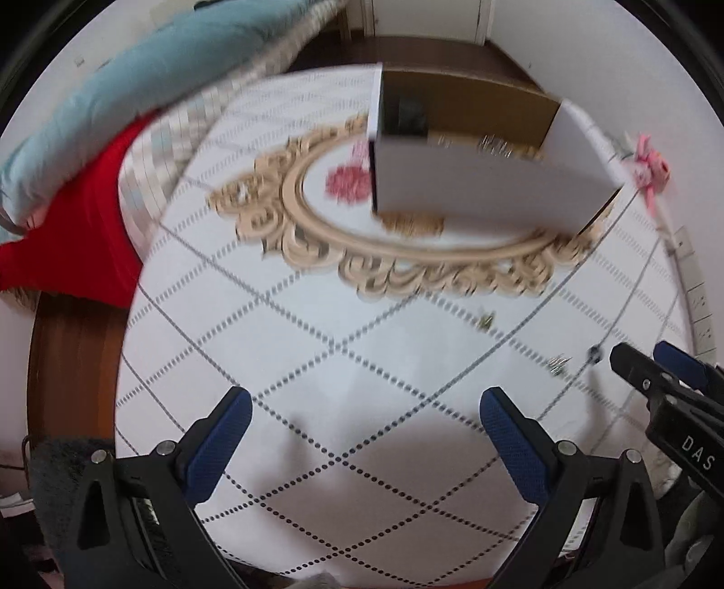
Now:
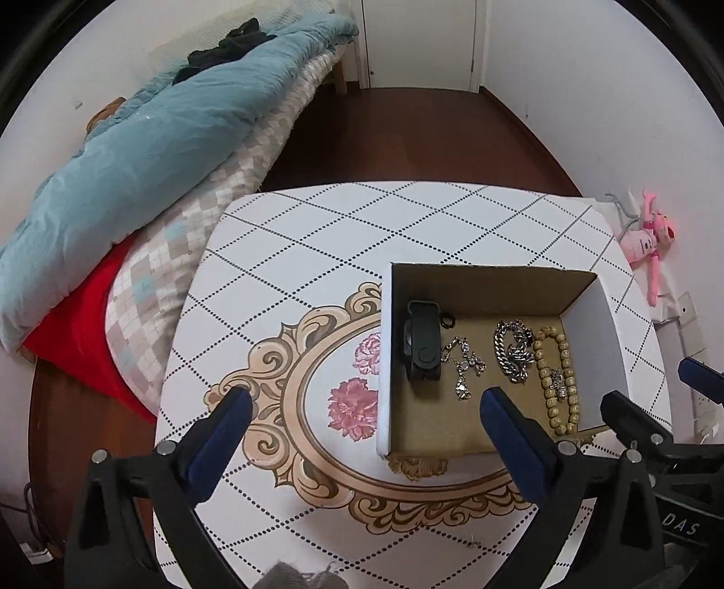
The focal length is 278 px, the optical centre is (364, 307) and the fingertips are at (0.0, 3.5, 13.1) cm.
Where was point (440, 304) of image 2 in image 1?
[428, 114]
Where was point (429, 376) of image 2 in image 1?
[416, 132]
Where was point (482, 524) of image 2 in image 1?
[490, 303]
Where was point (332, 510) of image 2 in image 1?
[320, 272]
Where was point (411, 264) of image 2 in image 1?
[400, 72]
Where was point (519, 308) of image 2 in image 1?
[500, 131]
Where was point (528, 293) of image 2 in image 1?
[506, 115]
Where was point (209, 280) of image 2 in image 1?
[223, 128]
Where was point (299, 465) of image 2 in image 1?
[290, 232]
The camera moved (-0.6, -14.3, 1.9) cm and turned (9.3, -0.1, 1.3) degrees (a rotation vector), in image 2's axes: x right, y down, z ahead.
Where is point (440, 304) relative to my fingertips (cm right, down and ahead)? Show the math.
Same point in image 1: (428, 114)
Lens distortion: too large to triangulate
Estimated depth ≈ 21.3 cm
Right of the camera ≈ 6.0 cm
Down from the camera ≈ -0.2 cm
From the fingertips = (right, down, depth) - fingertips = (6.0, -0.2, 21.3) - (0.0, 3.5, 13.1) = (6.0, -3.7, 8.2) cm
Between the fingers? no
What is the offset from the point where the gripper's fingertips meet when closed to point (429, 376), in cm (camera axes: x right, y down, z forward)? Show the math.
Same point in image 1: (416, 132)
Lens distortion: too large to triangulate
Estimated depth ≈ 16.3 cm
Right of the camera ≈ 4.0 cm
Down from the camera ≈ 4.2 cm
From the fingertips = (right, down, depth) - fingertips = (4.0, 4.2, 16.3) - (0.0, 3.5, 13.1) = (4.0, 0.7, 3.2) cm
Between the fingers? no
